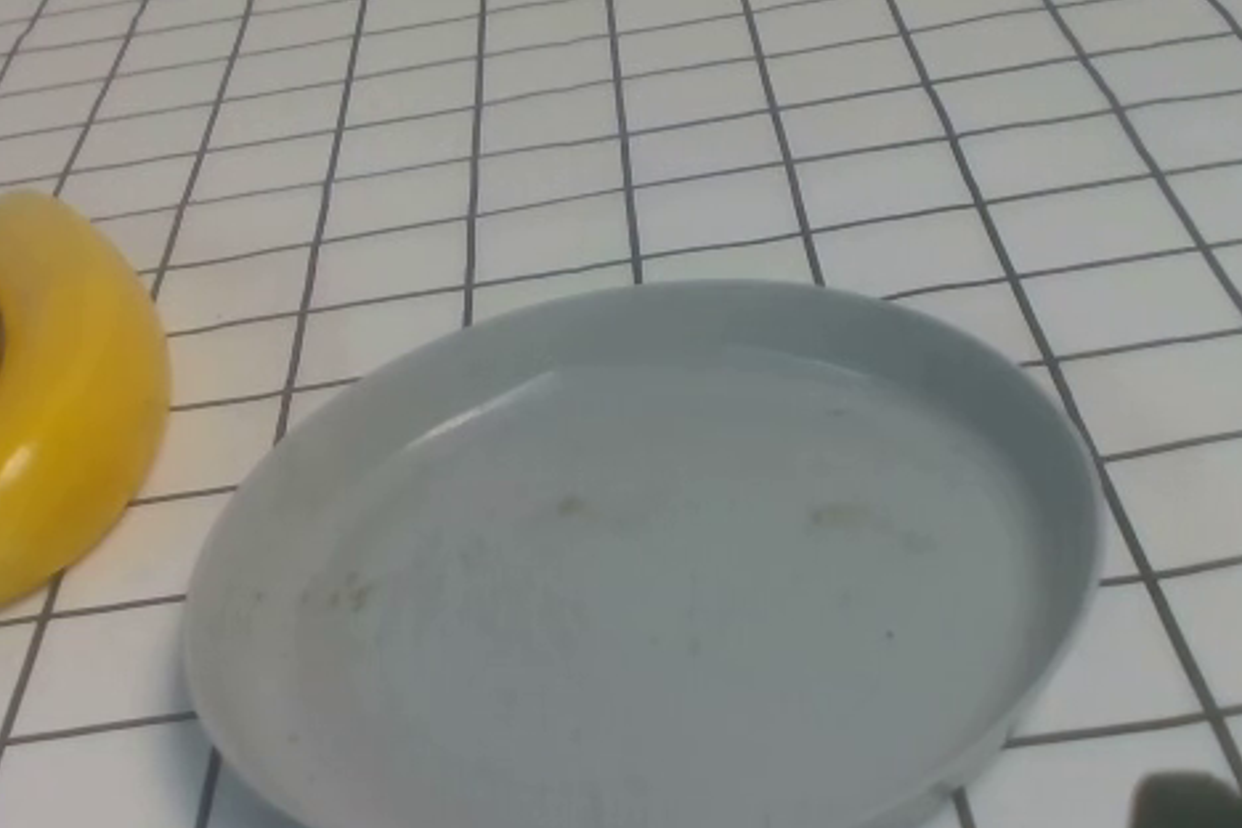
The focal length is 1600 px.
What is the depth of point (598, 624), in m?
0.348
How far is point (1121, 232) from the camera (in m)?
0.434
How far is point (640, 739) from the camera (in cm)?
32.0
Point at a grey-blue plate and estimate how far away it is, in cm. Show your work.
Position in the image: (643, 582)
Edges: (183, 640), (1100, 556)
Size in the image = sqrt((1100 - 183)**2 + (640 - 556)**2) = 921 px
Physical size ~ 19.1 cm
Distance = focal length * physical size / size in the image = 1600 * 19.1 / 921 = 33.2 cm
